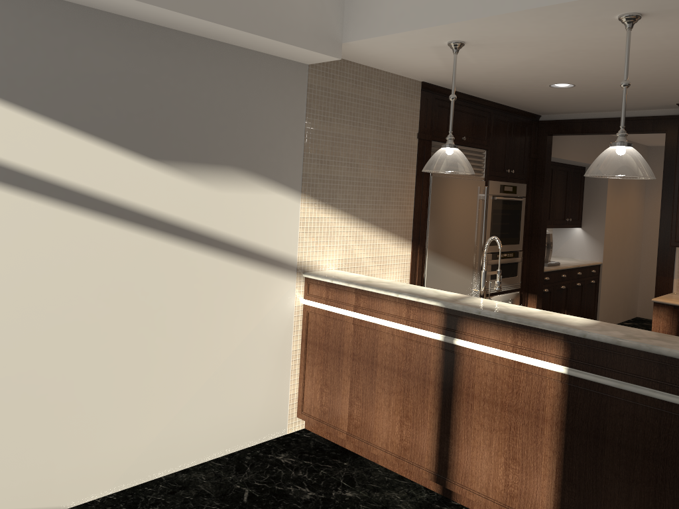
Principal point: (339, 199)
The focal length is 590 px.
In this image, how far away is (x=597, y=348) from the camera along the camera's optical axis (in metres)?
2.62

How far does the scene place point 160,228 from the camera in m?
3.20

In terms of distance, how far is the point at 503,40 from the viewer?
11.1 ft

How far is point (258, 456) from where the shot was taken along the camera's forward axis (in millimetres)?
3594

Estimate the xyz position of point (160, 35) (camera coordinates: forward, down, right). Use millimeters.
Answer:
(3138, -878, -958)

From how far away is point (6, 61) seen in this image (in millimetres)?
2616

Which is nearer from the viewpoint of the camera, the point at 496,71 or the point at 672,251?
the point at 496,71

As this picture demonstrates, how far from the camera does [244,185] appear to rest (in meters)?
3.59

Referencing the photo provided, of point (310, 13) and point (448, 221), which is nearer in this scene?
point (310, 13)

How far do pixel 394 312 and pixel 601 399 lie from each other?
1.20m

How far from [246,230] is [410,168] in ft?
5.52

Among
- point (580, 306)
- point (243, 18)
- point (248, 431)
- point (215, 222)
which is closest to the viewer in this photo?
point (243, 18)

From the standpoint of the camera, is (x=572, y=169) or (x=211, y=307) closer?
(x=211, y=307)

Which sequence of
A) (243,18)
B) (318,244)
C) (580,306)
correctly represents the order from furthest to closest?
(580,306)
(318,244)
(243,18)

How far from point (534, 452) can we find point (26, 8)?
316cm

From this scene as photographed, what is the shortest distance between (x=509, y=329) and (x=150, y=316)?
74.7 inches

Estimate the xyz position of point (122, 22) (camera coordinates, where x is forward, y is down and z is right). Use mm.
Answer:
(2985, -903, -1107)

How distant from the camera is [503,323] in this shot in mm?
2948

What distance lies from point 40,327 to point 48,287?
187mm

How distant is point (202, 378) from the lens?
11.3 feet

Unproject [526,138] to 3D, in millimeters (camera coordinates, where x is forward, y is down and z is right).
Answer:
(6145, -641, 1966)

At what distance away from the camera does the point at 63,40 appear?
2.79 metres

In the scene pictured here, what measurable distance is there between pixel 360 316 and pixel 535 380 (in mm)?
1134
